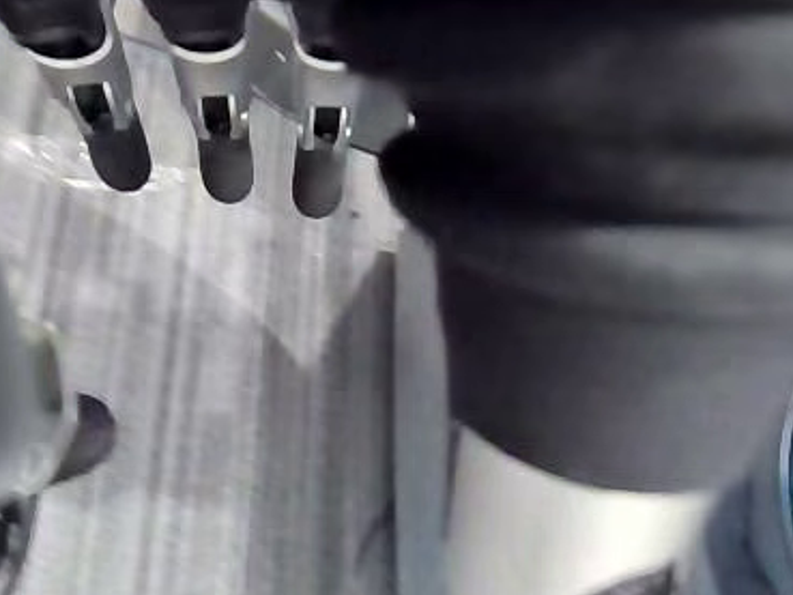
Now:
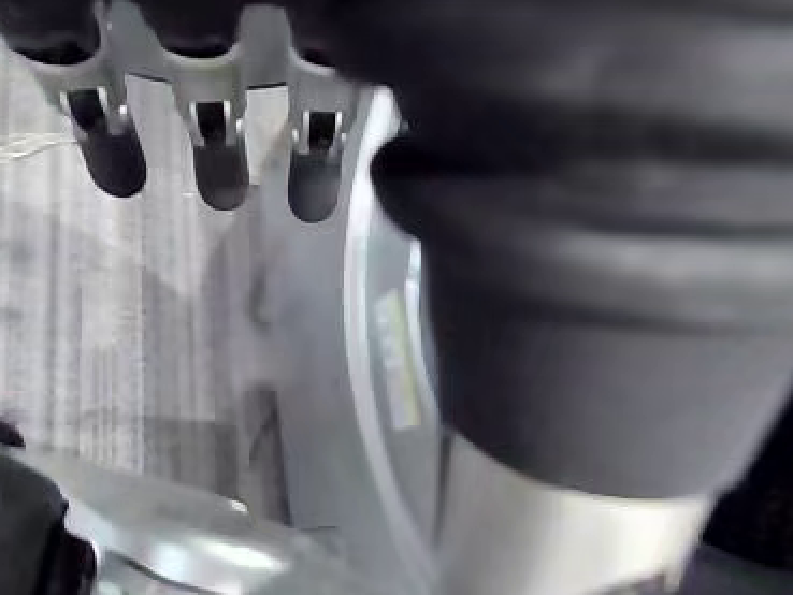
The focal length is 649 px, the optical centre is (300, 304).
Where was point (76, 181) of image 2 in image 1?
[205, 223]
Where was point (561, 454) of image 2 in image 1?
on the gripper
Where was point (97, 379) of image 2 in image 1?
[207, 449]
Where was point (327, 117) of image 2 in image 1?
on the gripper
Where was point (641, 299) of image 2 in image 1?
on the gripper
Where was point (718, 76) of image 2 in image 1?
on the gripper
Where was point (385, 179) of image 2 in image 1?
on the gripper
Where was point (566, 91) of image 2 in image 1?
on the gripper
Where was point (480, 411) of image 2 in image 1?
on the gripper
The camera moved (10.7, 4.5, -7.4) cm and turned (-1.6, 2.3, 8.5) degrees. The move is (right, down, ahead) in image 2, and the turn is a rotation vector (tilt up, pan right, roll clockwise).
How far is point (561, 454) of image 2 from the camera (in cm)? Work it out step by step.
Same point in image 1: it moves with the camera, so can't triangulate
Estimated depth ≈ 7.6 cm
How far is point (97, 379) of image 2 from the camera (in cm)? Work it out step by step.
Same point in image 1: (207, 449)
Lens distortion: small
With the camera's turn undone = (207, 449) rotated by (1.6, -2.3, -8.5) degrees = (202, 445)
Disparity in x = 202 - 97 = 105 px
Pixels from centre = 202 - 300 = -98 px
Depth = (focal length * move right - pixels from centre * move ahead) / disparity = (649 * 10.7 - (-98) * (-7.4)) / 105 = (6944.3 - 725.2) / 105 = 6219.1 / 105 = 59.2 cm
